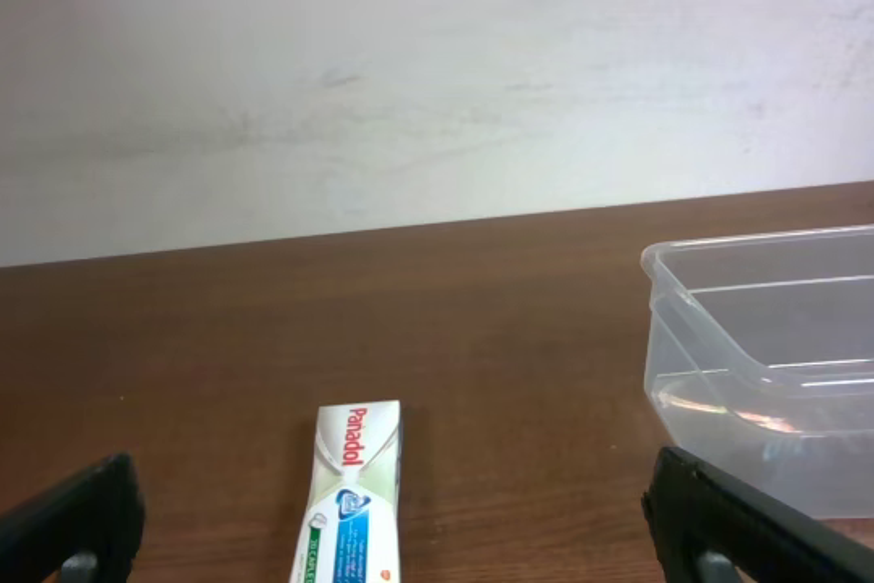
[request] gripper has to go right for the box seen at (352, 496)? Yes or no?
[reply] No
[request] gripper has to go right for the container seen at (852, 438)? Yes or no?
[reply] Yes
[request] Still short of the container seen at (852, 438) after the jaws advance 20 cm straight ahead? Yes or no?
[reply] No
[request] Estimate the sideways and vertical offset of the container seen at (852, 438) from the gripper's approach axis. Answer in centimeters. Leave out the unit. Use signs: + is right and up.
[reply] [19.6, -8.3]
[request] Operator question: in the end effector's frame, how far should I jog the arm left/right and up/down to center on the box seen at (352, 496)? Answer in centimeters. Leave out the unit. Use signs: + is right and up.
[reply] [-2.3, -13.2]
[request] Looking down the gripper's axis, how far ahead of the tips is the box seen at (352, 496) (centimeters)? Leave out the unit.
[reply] 11.8
